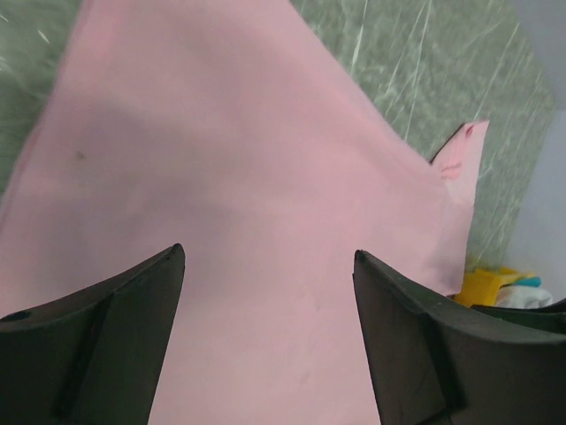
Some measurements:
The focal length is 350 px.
Input: How far are the surface at [65, 181] and the surface at [409, 284] from each other in inches?
Output: I get 6.8 inches.
Input: which is nearer, the surface at [311, 143] or the surface at [409, 284]
Output: The surface at [409, 284] is closer to the camera.
Input: Camera distance of the surface at [183, 140] in inches?
Output: Looks like 8.4 inches.
